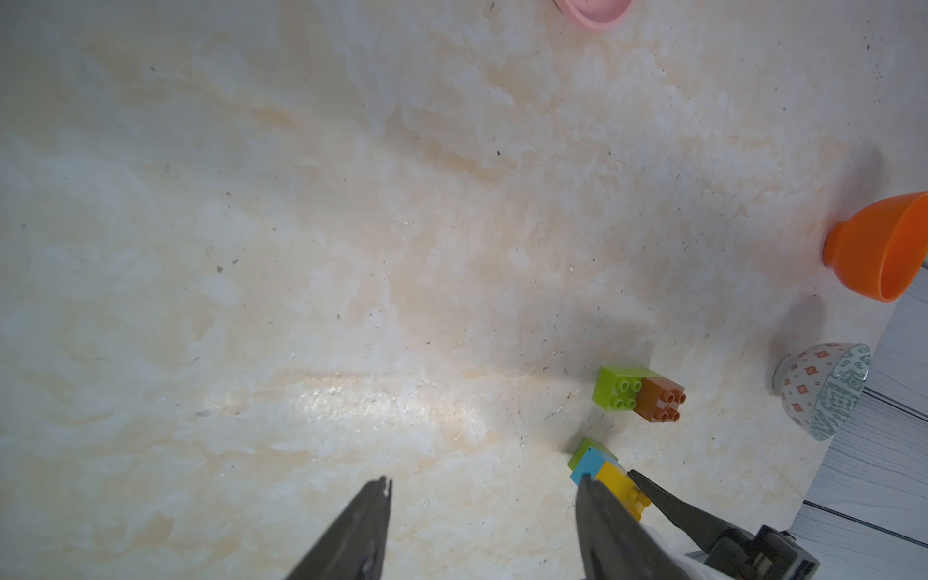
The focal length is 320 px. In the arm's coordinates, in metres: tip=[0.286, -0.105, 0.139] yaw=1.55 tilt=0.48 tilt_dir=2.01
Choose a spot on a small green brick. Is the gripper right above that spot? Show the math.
Small green brick: at (587, 442)
Spot straight below the gripper: (389, 339)
Offset right in the image ≈ 0.169 m
Offset up in the image ≈ -0.118 m
Image right, in the arm's axes = (cos(yaw), sin(yaw)) = (cos(1.55), sin(1.55)) = (0.021, 1.000)
Image up, in the arm's axes = (-sin(yaw), cos(yaw)) = (-1.000, 0.021)
Move = offset right × image right + offset up × image up = 0.169 × (0.021, 1.000) + (-0.118) × (-1.000, 0.021) = (0.122, 0.167) m
Target = tip + move = (0.286, -0.105) + (0.122, 0.167) = (0.408, 0.062) m
Distance to move = √(0.122² + 0.167²) = 0.207 m
Lined up (within 0.02 m)? 0.207 ≥ 0.02, so no
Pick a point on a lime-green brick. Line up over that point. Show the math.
Lime-green brick: at (616, 389)
Spot straight below the gripper: (389, 339)
Offset right in the image ≈ 0.182 m
Offset up in the image ≈ -0.064 m
Image right, in the arm's axes = (cos(yaw), sin(yaw)) = (cos(1.55), sin(1.55)) = (0.021, 1.000)
Image up, in the arm's axes = (-sin(yaw), cos(yaw)) = (-1.000, 0.021)
Move = offset right × image right + offset up × image up = 0.182 × (0.021, 1.000) + (-0.064) × (-1.000, 0.021) = (0.068, 0.181) m
Target = tip + move = (0.286, -0.105) + (0.068, 0.181) = (0.354, 0.076) m
Distance to move = √(0.068² + 0.181²) = 0.193 m
Already lined up (within 0.02 m)? 0.193 ≥ 0.02, so no
